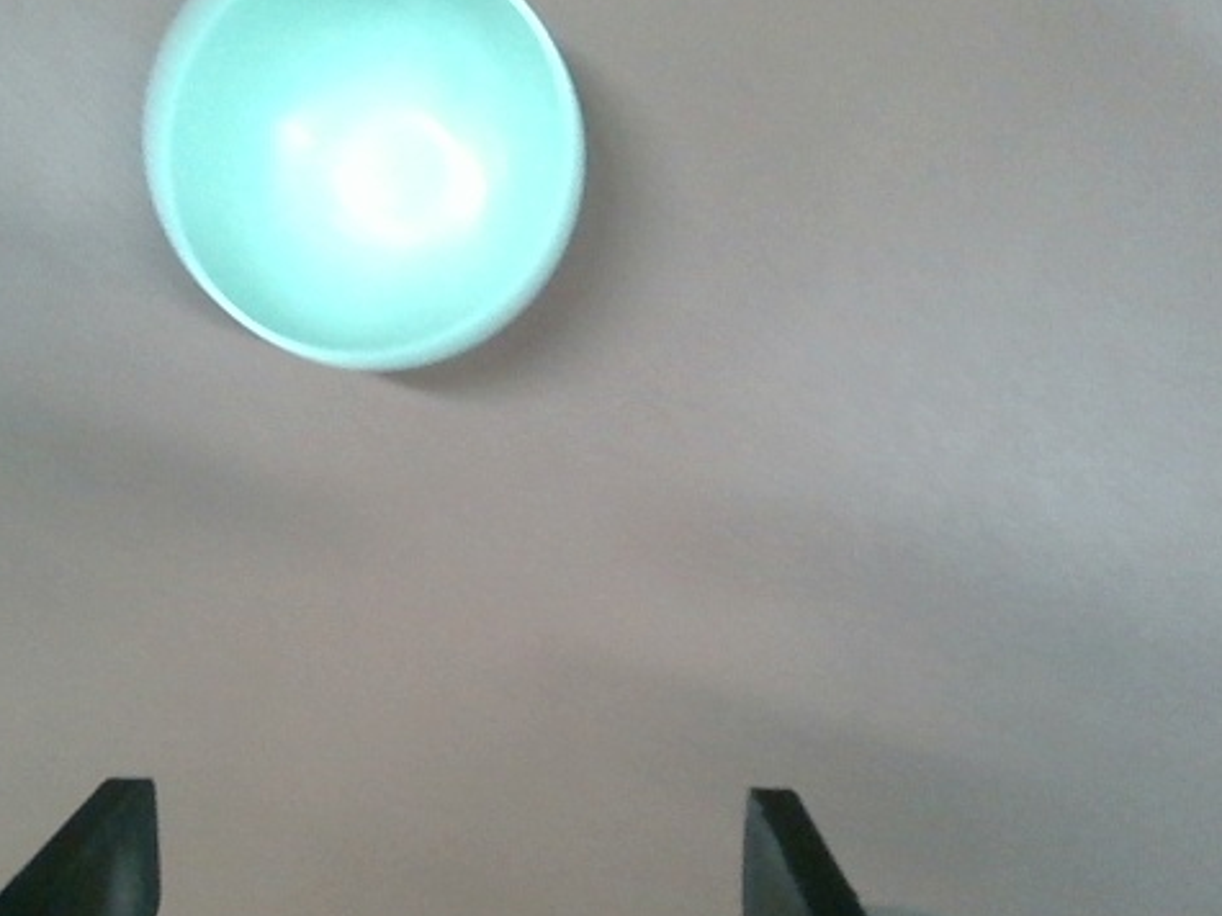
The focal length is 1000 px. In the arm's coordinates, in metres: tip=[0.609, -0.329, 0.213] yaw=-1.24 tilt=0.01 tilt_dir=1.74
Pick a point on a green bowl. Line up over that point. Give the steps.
Green bowl: at (366, 158)
Going straight down, the gripper lands at: (495, 577)
Error right in the image: about -0.044 m
Error up in the image: about 0.156 m
Image right, in the arm's axes = (cos(yaw), sin(yaw)) = (cos(-1.24), sin(-1.24)) = (0.325, -0.946)
Image up, in the arm's axes = (-sin(yaw), cos(yaw)) = (0.946, 0.325)
Move = error right * image right + error up * image up = -0.044 * (0.325, -0.946) + 0.156 * (0.946, 0.325) = (0.133, 0.092) m
Goal = tip + move = (0.609, -0.329) + (0.133, 0.092) = (0.742, -0.237) m
Distance to move = sqrt(0.133^2 + 0.092^2) = 0.162 m
Already lined up (within 0.02 m)? 0.162 >= 0.02, so no
